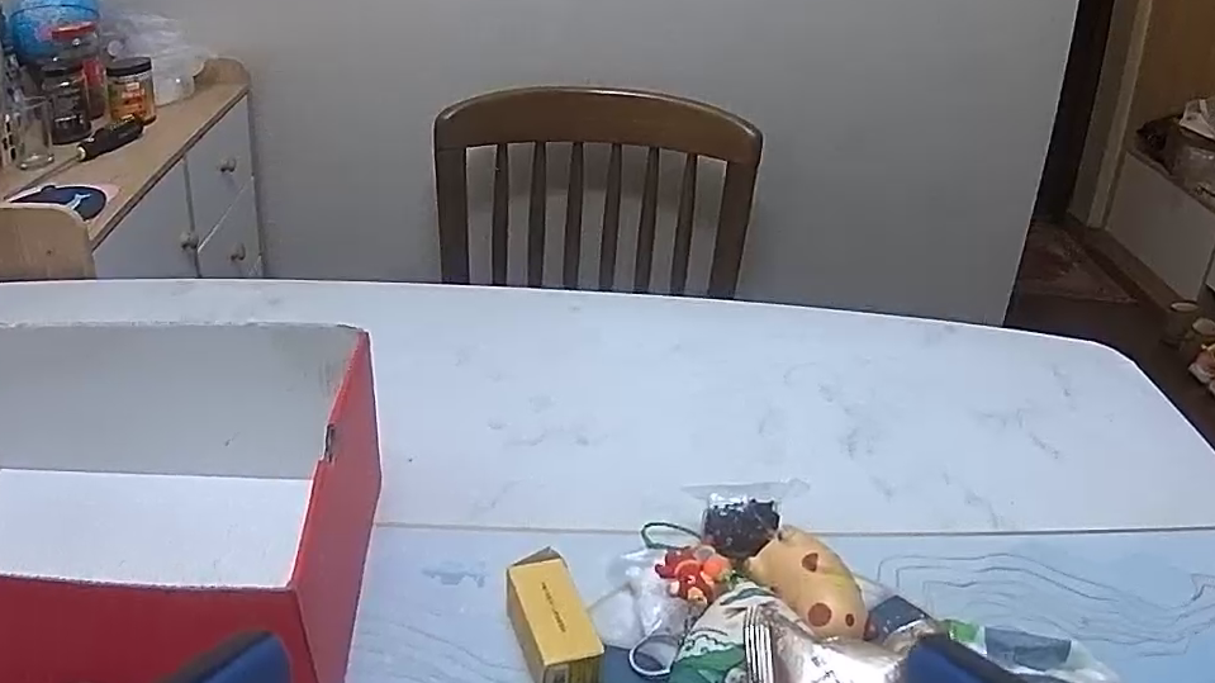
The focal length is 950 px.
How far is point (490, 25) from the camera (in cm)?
126.6
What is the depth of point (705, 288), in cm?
140.2
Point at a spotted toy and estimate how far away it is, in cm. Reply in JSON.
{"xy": [807, 570], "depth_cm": 47.1}
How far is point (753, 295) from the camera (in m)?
1.532
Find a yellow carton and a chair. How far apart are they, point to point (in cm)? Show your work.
Yellow carton: pixel (554, 627), depth ≈ 44.6 cm
Chair: pixel (598, 190), depth ≈ 134.5 cm
Offset in the image plane ≈ 43.2 cm
Depth offset = 134.5 − 44.6 = 89.9 cm
Straight-line distance = √(offset in the image plane² + depth offset²) = √(43.2² + 89.9²) = 99.7 cm
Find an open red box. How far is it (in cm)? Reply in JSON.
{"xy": [117, 520], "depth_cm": 52.1}
